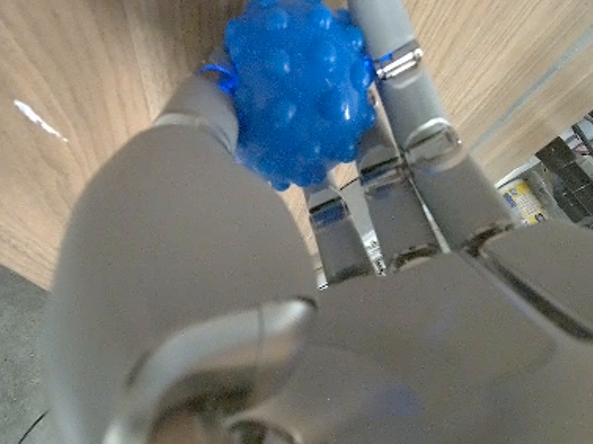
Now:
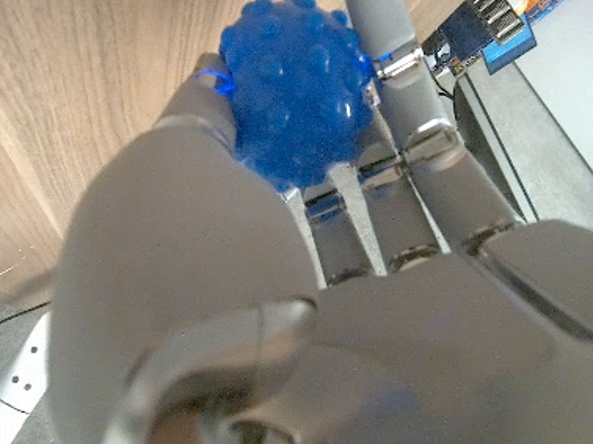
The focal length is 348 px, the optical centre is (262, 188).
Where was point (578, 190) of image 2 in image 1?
out of view
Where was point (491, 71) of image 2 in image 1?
out of view
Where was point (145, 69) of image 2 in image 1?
hidden
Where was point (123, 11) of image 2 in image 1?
hidden
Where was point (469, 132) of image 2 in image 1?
out of view
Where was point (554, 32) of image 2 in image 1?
out of view
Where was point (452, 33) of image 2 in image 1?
out of view
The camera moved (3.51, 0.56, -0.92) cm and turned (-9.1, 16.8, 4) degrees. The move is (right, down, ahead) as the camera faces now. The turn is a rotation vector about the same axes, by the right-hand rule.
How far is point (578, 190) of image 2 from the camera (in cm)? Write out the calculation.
In image 1: out of view, so can't triangulate
Estimated depth: about 180.6 cm
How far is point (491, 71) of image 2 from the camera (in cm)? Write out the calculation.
In image 1: out of view, so can't triangulate
Estimated depth: about 146.8 cm
